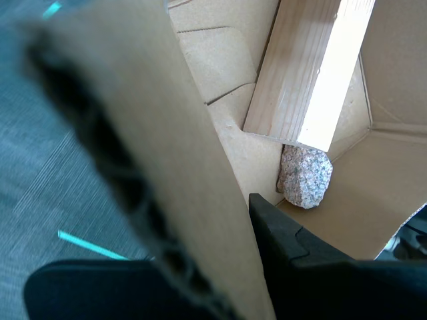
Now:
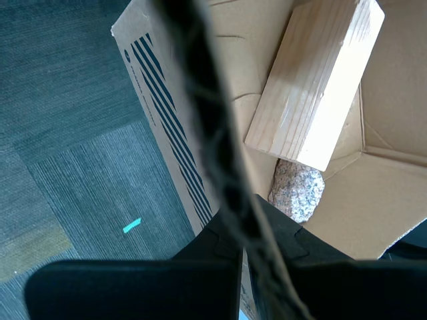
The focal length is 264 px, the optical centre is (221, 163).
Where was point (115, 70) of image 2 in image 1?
out of view
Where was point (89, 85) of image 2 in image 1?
out of view
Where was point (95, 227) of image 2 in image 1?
out of view
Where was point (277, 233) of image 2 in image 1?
on the gripper
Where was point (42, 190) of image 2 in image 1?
out of view
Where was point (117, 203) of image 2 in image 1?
out of view
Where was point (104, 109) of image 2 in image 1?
out of view
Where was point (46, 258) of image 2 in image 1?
out of view
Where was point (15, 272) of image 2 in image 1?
out of view
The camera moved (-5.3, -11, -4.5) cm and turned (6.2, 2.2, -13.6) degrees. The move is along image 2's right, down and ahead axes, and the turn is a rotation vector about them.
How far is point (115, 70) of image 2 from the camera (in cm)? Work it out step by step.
In image 1: out of view, so can't triangulate
Depth by eye ≈ 18.6 cm
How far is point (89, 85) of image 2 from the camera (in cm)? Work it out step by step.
In image 1: out of view, so can't triangulate
Depth by eye ≈ 18.0 cm
